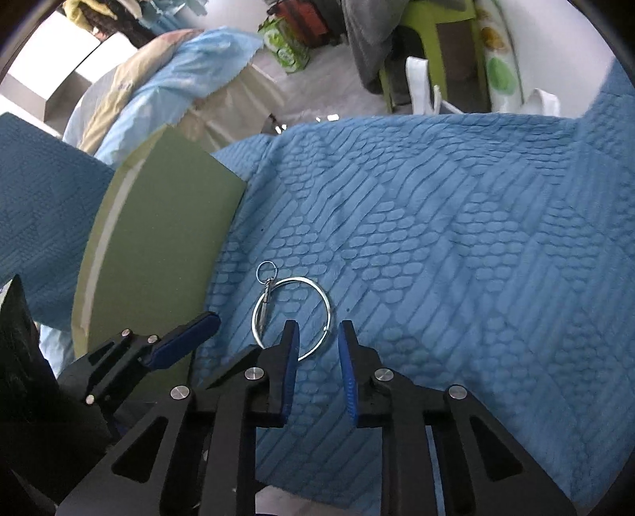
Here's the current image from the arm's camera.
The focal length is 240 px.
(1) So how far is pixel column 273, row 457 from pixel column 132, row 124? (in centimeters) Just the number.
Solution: 65.6
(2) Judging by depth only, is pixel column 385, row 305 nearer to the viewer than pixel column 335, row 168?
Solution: Yes
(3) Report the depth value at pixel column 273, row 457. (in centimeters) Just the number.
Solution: 15.1
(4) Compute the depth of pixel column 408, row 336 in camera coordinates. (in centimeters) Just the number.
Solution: 14.6
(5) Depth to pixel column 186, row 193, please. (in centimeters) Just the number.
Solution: 17.9
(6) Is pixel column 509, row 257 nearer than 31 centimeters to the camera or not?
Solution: Yes
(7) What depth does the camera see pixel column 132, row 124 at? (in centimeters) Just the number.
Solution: 36.9
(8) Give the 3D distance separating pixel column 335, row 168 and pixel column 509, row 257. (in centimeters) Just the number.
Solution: 16.0
